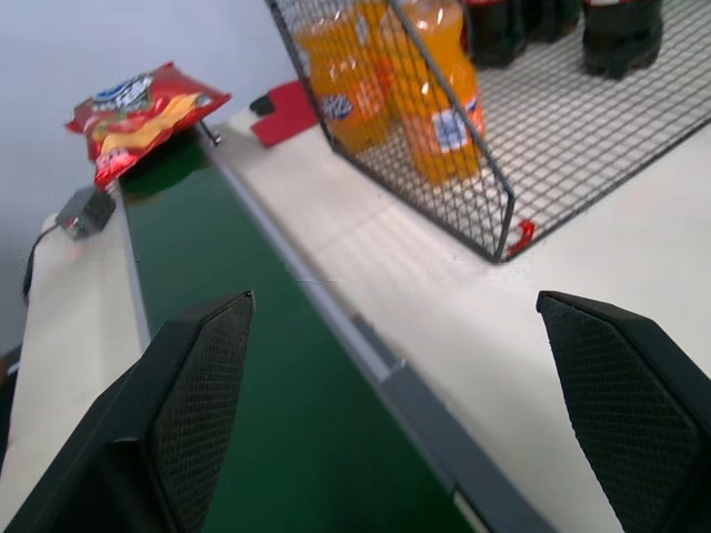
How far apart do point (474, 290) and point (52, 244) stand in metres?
0.52

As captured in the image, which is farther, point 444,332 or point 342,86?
point 342,86

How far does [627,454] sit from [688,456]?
0.01 m

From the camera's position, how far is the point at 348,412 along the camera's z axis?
154 millimetres

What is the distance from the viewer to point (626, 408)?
2.83 inches

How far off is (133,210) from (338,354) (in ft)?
0.82

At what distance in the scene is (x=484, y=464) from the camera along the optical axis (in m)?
0.13

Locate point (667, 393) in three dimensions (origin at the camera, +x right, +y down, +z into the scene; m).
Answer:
(0.045, 0.018, 0.063)

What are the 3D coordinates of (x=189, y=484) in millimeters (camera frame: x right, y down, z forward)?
(-25, 33, 66)

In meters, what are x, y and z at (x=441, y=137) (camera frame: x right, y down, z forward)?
(0.060, -0.094, 0.312)

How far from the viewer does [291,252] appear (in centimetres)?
23.9

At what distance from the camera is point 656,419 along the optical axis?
0.07 metres

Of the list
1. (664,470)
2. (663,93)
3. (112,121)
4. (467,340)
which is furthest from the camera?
(112,121)

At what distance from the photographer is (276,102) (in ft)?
1.88

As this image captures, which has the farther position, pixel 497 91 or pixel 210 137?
pixel 210 137

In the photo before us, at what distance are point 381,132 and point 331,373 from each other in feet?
0.99

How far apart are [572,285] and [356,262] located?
5.67 inches

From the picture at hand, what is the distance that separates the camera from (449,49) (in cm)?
28.1

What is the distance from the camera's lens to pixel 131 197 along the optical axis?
1.192 ft

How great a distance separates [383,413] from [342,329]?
0.04m

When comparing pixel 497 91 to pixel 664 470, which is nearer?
pixel 664 470

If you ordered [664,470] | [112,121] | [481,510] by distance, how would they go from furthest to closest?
[112,121] > [481,510] > [664,470]

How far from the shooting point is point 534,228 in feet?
0.93
